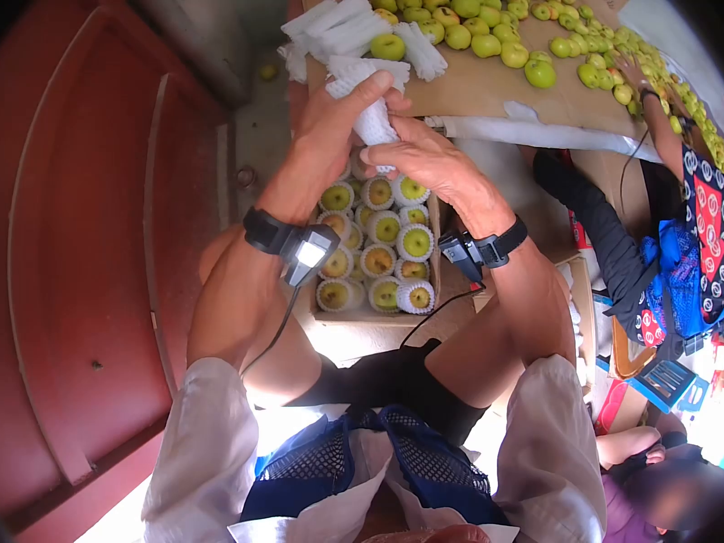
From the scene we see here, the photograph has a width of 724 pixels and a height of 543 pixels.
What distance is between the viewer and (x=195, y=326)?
277 millimetres

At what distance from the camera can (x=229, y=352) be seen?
285mm

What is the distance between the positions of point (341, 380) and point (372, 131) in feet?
1.58

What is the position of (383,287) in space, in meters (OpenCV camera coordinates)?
(0.045, 0.034, 0.592)

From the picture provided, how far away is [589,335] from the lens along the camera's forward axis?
0.55 metres

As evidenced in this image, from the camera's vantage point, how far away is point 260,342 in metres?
0.34

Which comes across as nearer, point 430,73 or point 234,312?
point 234,312

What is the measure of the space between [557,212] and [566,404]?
2.757ft

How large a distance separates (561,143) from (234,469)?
707mm

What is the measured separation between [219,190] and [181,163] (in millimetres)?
204

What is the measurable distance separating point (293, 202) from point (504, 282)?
0.774ft

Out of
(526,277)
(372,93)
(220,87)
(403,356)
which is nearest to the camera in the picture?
(372,93)

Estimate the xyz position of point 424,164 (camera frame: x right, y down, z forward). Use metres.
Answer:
(0.060, -0.102, 0.248)

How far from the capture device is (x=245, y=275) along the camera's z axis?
0.27 meters

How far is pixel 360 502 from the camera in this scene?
15.2 cm

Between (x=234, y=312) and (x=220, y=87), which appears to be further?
(x=220, y=87)

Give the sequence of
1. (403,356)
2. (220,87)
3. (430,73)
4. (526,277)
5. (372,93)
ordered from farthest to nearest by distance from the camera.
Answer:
(220,87)
(403,356)
(430,73)
(526,277)
(372,93)

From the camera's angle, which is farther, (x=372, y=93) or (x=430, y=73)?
(x=430, y=73)

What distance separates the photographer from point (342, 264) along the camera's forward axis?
23.58 inches

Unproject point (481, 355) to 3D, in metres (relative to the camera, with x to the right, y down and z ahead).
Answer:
(0.187, 0.130, 0.392)

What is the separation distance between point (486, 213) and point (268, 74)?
0.99 m

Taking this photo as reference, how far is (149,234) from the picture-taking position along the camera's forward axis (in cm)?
43.1

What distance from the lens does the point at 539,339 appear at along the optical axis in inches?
10.47
